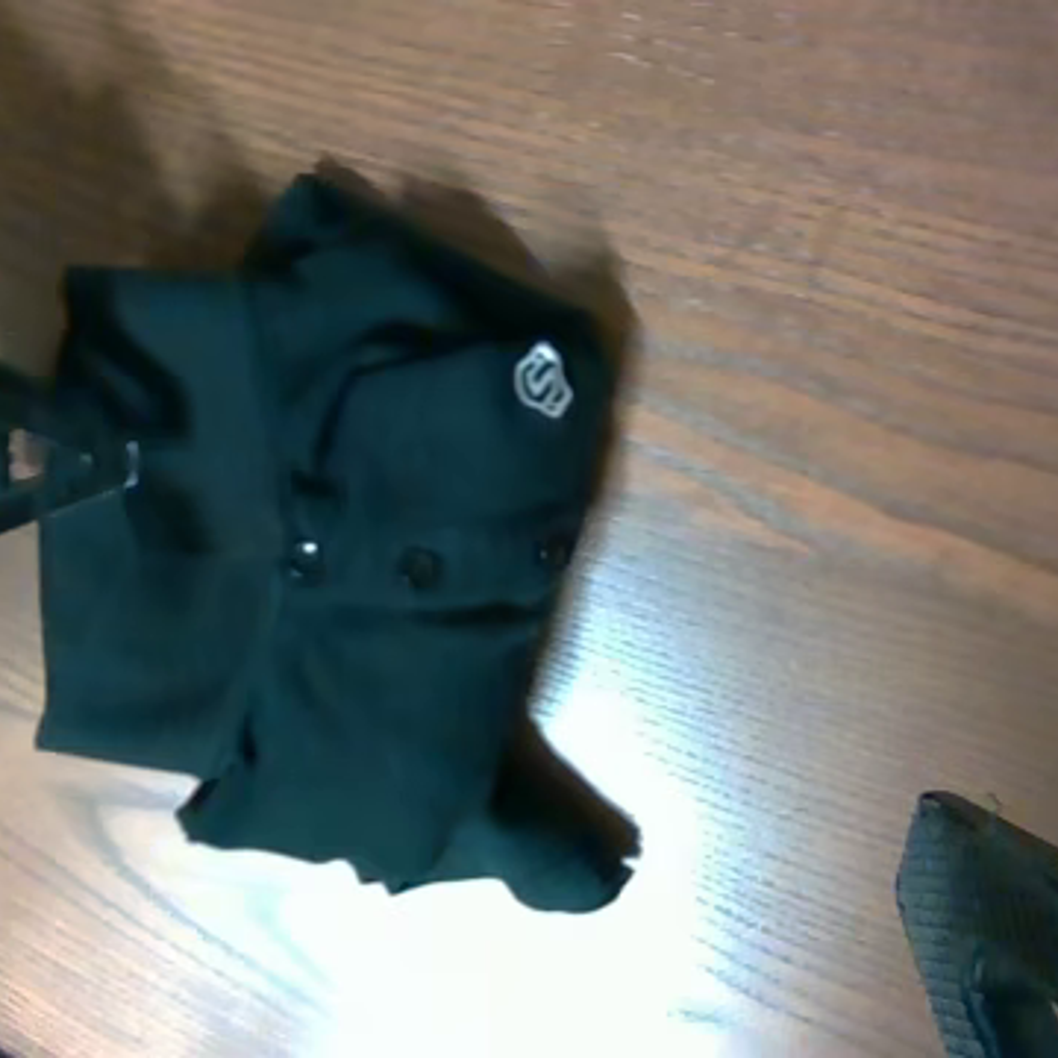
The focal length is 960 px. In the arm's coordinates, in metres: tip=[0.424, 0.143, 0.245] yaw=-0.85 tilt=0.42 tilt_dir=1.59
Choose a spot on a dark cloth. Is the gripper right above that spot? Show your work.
Dark cloth: pixel (298, 601)
Going straight down, the gripper lands at: (664, 516)
Gap right in the image ≈ -0.110 m
Gap up in the image ≈ -0.025 m
Image right, in the arm's axes = (cos(yaw), sin(yaw)) = (cos(-0.85), sin(-0.85)) = (0.660, -0.751)
Image up, in the arm's axes = (-sin(yaw), cos(yaw)) = (0.751, 0.660)
Move = gap right × image right + gap up × image up = -0.110 × (0.660, -0.751) + (-0.025) × (0.751, 0.660) = (-0.091, 0.066) m
Target = tip + move = (0.424, 0.143) + (-0.091, 0.066) = (0.333, 0.209) m
Length of the move = √((-0.091)² + 0.066²) = 0.112 m
Lined up (within 0.02 m)? 0.112 ≥ 0.02, so no
